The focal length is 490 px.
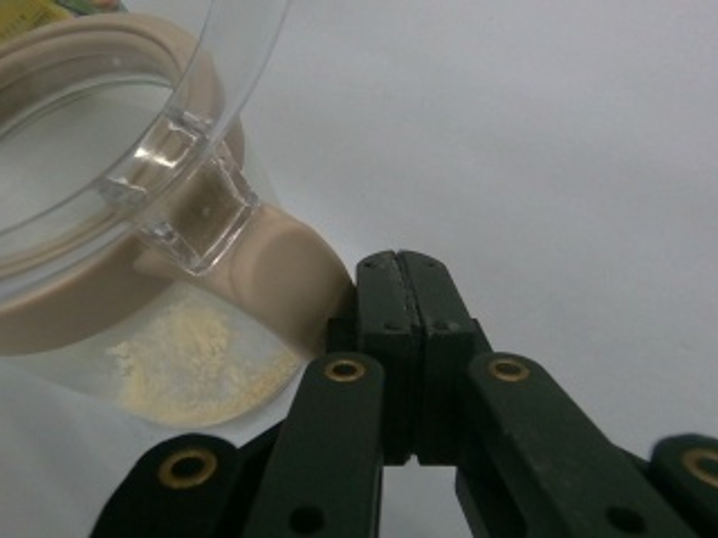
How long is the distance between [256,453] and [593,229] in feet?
0.48

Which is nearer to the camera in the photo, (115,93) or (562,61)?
(562,61)

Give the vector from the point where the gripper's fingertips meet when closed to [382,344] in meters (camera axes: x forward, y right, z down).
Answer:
(-0.037, -0.005, 0.005)

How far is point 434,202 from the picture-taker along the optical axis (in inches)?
7.25

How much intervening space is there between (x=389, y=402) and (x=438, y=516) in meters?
0.08

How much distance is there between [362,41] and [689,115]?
0.475ft

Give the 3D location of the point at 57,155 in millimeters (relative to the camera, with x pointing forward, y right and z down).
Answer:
(237, -148, -56)

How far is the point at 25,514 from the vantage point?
154mm

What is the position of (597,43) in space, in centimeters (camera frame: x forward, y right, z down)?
(20.8, 10.2, -9.7)

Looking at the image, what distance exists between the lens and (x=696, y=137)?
17.7cm

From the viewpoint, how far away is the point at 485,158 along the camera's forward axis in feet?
0.62

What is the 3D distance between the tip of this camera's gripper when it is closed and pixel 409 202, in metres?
0.08

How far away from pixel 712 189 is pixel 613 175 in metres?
0.03

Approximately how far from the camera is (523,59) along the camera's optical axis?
21.2 cm

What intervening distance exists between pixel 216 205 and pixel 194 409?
0.11 metres

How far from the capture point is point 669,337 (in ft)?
0.48

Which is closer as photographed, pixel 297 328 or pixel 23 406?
pixel 297 328

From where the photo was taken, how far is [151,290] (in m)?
0.09

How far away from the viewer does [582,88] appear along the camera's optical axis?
198mm

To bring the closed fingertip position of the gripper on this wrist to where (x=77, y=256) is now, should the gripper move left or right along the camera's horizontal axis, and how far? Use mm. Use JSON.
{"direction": "left", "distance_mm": 55}

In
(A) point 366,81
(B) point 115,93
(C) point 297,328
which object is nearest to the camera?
(C) point 297,328

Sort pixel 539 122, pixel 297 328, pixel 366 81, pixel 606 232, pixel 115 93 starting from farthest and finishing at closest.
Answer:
pixel 115 93
pixel 366 81
pixel 539 122
pixel 606 232
pixel 297 328

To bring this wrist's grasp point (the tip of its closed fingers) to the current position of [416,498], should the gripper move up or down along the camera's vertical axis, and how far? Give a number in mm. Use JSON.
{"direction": "down", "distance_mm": 59}

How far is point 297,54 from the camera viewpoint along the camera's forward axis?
0.24 metres

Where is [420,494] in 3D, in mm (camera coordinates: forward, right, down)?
(138, 17, 64)

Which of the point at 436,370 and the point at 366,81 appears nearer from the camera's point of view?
the point at 436,370

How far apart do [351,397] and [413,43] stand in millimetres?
209
